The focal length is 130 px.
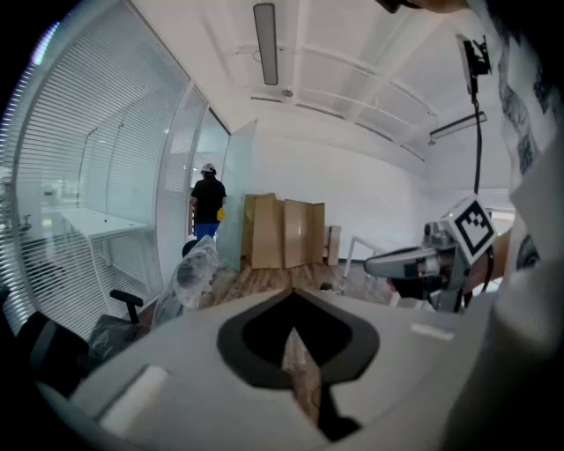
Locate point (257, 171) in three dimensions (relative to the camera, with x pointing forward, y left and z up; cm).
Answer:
(240.7, 55.5, 99.5)

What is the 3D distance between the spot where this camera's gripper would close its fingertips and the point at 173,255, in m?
1.683

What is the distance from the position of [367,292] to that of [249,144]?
2.642 m

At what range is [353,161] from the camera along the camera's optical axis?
2458mm

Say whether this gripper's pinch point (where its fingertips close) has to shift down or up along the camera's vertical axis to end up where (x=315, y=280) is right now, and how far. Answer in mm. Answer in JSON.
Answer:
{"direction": "down", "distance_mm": 798}

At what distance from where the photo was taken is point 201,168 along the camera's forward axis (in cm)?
154.6

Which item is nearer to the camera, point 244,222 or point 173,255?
point 173,255

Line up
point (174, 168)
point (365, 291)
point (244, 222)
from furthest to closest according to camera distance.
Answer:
point (244, 222) → point (365, 291) → point (174, 168)

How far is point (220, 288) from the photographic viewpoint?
137.4 centimetres

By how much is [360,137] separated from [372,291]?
3.094 metres

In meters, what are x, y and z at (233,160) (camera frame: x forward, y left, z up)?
(1.915, 0.840, 0.996)

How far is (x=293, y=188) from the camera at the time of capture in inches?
96.87

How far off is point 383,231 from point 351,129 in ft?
7.912

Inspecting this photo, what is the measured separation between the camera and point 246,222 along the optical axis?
225.2 cm

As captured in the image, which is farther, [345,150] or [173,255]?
[345,150]

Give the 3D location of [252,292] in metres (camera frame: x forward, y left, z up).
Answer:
(1.428, 0.403, -0.808)

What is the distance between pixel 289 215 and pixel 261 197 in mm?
589

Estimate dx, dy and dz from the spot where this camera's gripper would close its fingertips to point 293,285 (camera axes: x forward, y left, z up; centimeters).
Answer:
(155.1, -8.5, -77.9)

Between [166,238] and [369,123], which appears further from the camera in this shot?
[369,123]

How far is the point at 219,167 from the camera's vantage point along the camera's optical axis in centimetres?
204.0

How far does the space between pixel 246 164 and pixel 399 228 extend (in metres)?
3.458

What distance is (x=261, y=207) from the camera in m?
2.203

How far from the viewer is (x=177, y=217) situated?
4.022 ft

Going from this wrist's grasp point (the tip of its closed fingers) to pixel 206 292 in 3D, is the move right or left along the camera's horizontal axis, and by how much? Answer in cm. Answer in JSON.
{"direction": "left", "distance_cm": 90.2}

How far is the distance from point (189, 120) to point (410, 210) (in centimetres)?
445.2

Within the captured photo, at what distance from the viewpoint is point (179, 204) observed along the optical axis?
4.038 feet

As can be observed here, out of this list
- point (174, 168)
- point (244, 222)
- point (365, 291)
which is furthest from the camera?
point (244, 222)
